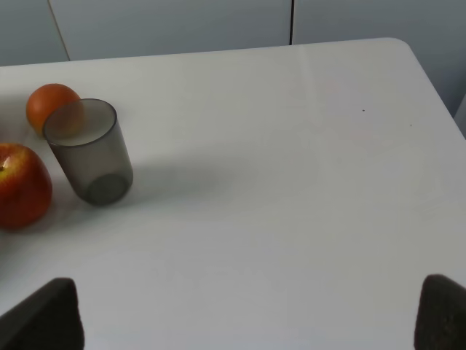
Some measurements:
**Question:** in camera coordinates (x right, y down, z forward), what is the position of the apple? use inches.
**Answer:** (-7.9, 0.1, 17.0)

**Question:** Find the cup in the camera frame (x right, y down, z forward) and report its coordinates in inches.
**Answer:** (-5.7, -1.5, 16.7)

